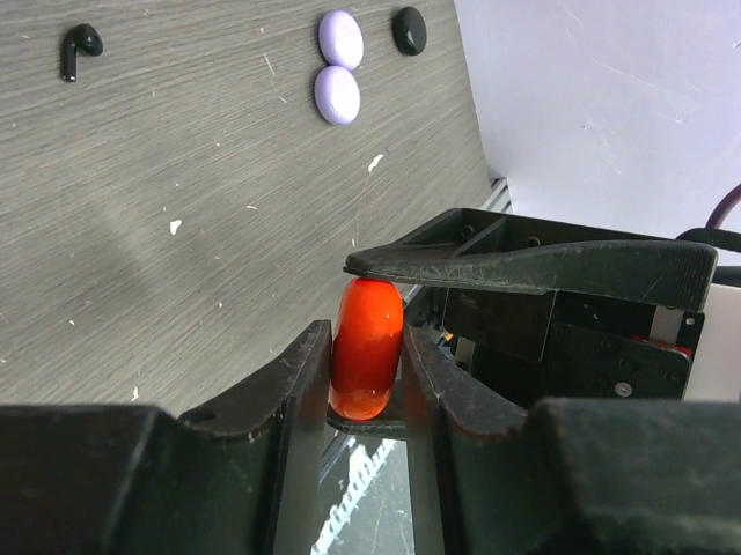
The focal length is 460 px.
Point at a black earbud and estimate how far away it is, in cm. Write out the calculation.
Pixel: (81, 37)
Opposite edges: (61, 67), (95, 32)
Size in pixels = √((95 - 61)² + (67 - 32)²) = 49 px
Actual size ≈ 2.6 cm
Depth = focal length × actual size / size in pixels = 460 × 2.6 / 49 = 24.4 cm
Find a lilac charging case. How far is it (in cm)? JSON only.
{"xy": [340, 37], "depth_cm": 38.7}
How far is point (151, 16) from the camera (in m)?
0.28
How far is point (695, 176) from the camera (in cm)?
60.5
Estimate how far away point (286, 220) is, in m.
0.37
